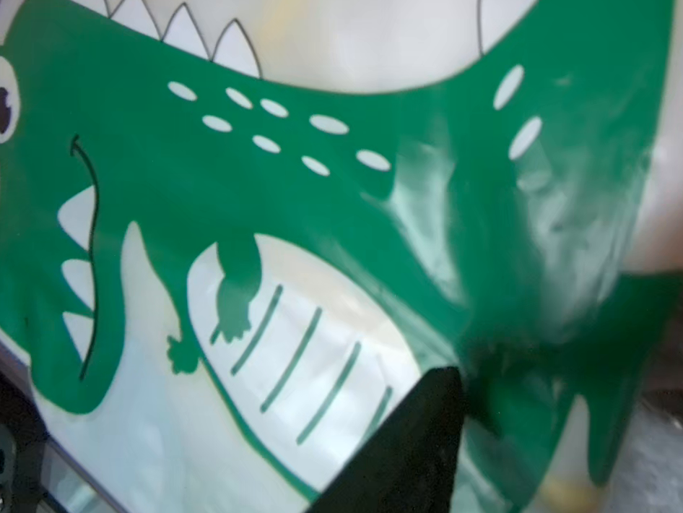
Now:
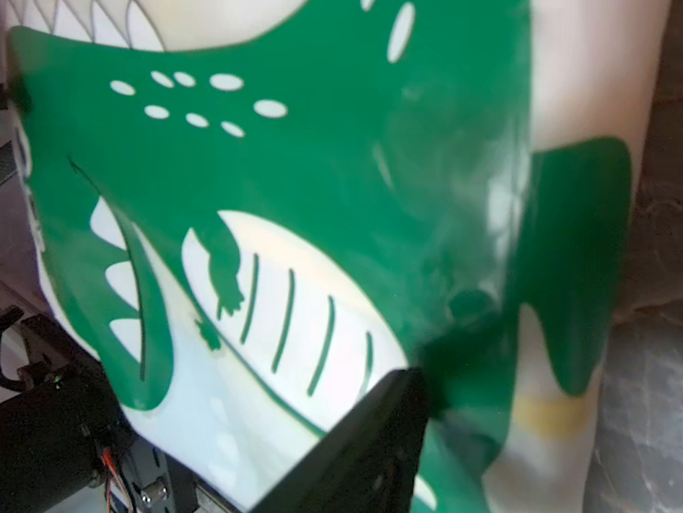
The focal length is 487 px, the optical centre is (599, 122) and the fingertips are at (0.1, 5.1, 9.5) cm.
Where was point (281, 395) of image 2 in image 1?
[260, 437]
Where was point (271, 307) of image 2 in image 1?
[280, 342]
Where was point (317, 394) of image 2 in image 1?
[307, 443]
